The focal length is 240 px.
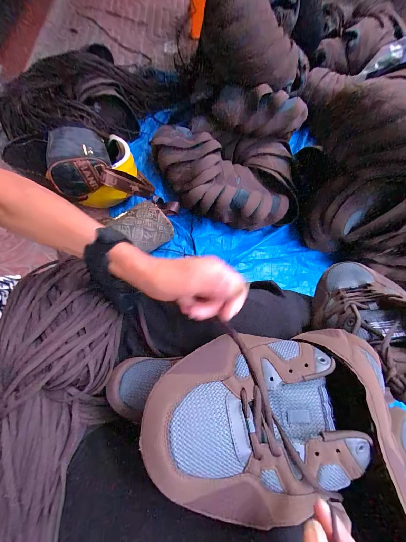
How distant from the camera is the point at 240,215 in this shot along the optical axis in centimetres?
72.9

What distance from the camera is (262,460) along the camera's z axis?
0.189 meters

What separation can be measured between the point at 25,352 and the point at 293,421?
267mm

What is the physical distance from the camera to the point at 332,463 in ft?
0.633

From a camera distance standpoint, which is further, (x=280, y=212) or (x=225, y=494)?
(x=280, y=212)

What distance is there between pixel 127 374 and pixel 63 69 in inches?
41.58

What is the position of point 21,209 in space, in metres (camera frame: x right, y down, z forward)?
(-0.188, -0.064, 0.249)

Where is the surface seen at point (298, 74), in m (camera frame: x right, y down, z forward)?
(0.311, -0.638, 0.779)

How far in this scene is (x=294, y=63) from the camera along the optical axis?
713 mm

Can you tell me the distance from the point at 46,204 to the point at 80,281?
9.6cm

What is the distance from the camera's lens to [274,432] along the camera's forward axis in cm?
19.9

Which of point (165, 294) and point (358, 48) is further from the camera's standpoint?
point (358, 48)

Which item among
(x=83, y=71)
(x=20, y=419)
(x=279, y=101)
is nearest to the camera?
(x=20, y=419)

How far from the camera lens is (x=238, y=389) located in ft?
0.699

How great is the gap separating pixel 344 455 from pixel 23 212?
0.370 m

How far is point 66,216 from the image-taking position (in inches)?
10.03

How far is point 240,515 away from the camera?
7.36 inches

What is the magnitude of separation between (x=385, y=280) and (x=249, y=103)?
2.251 feet

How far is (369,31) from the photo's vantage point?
2.969ft

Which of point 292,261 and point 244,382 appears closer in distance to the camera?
point 244,382

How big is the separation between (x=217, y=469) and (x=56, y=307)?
0.231 meters

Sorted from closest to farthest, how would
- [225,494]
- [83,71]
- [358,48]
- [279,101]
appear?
[225,494], [279,101], [83,71], [358,48]

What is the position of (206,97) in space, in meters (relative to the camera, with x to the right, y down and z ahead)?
(0.013, -0.574, 0.794)
